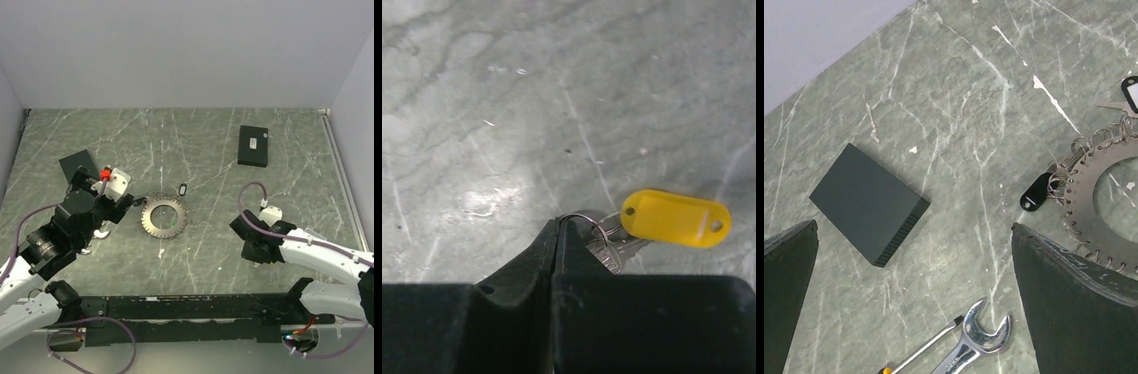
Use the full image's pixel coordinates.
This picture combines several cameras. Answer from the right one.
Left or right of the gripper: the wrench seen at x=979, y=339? Right
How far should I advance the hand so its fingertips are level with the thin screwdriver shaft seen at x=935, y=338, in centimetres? 2.1 cm
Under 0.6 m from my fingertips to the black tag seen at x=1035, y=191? Yep
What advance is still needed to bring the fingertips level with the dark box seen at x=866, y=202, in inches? 7.1 in
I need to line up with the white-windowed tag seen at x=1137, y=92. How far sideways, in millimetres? Right: 224 mm
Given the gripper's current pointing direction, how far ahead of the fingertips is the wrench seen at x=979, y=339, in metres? 0.014 m
